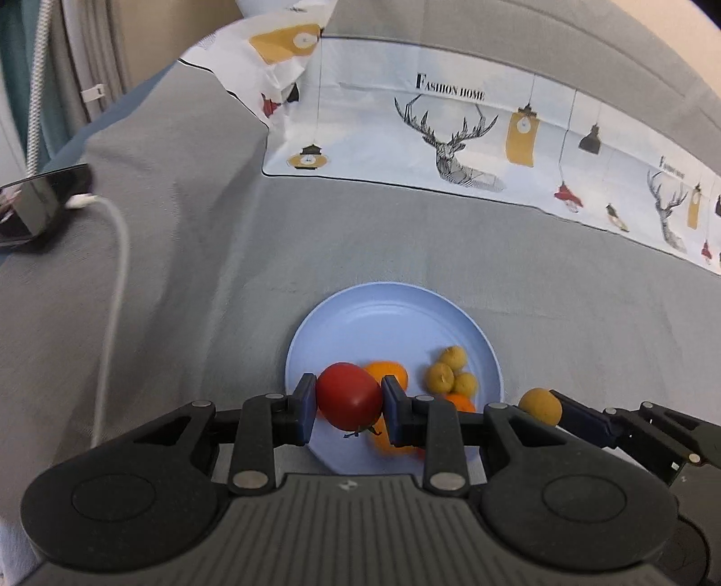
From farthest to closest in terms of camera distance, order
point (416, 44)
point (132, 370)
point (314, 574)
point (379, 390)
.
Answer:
point (416, 44) > point (132, 370) > point (379, 390) > point (314, 574)

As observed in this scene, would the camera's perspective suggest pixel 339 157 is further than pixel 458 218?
Yes

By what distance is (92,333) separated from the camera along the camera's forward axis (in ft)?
0.485

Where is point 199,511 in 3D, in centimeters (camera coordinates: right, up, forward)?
(-2.8, -3.8, 4.7)

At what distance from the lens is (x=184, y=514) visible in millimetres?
46

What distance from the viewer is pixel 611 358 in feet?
1.081

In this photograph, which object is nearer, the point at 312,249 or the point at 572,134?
the point at 312,249

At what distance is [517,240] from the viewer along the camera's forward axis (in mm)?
420

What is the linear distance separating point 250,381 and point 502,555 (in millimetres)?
265

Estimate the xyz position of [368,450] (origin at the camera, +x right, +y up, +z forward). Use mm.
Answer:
(13, -119, 250)

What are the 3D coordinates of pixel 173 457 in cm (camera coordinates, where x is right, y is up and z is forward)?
(-4.0, -3.5, 6.2)

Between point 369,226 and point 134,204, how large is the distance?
274 mm

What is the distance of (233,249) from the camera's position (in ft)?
1.159

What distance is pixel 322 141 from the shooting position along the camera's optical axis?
50.0 centimetres

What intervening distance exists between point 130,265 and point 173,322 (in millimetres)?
71

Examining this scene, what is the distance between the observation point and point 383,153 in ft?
1.624

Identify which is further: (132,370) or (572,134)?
(572,134)

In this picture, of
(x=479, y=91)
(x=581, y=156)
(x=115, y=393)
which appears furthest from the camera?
(x=581, y=156)

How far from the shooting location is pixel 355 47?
1.378 ft

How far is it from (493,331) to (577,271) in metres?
0.204

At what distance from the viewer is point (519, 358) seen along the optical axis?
1.048ft

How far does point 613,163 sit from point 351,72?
1.810 ft

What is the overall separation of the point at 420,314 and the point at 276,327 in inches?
5.47
